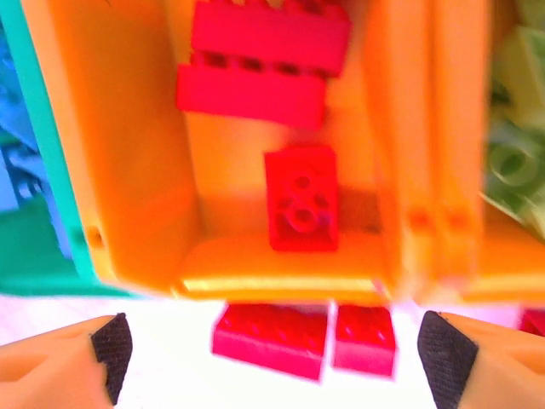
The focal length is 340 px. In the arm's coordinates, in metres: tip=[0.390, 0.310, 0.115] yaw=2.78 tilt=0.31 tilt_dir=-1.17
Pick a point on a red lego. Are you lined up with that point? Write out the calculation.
Red lego: pixel (366, 348)
Where the gripper would land: (306, 242)
Error right in the picture ≈ 0.031 m
Error up in the picture ≈ -0.054 m
Picture right, in the arm's axes = (cos(yaw), sin(yaw)) = (cos(2.78), sin(2.78)) = (-0.935, 0.354)
Picture up, in the arm's axes = (-sin(yaw), cos(yaw)) = (-0.354, -0.935)
Move = error right × picture right + error up × picture up = 0.031 × (-0.935, 0.354) + (-0.054) × (-0.354, -0.935) = (-0.010, 0.061) m
Target = tip + move = (0.390, 0.310) + (-0.010, 0.061) = (0.380, 0.371) m
Distance to move = √((-0.010)² + 0.061²) = 0.062 m
Lined up (within 0.02 m)? 0.062 ≥ 0.02, so no
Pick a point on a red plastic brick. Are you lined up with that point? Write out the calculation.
Red plastic brick: pixel (301, 174)
Where the gripper would land: (306, 242)
Error right in the picture ≈ -0.003 m
Error up in the picture ≈ 0.033 m
Picture right, in the arm's axes = (cos(yaw), sin(yaw)) = (cos(2.78), sin(2.78)) = (-0.935, 0.354)
Picture up, in the arm's axes = (-sin(yaw), cos(yaw)) = (-0.354, -0.935)
Move = error right × picture right + error up × picture up = -0.003 × (-0.935, 0.354) + 0.033 × (-0.354, -0.935) = (-0.009, -0.032) m
Target = tip + move = (0.390, 0.310) + (-0.009, -0.032) = (0.381, 0.278) m
Distance to move = √((-0.009)² + (-0.032)²) = 0.033 m
Lined up (within 0.02 m)? 0.033 ≥ 0.02, so no
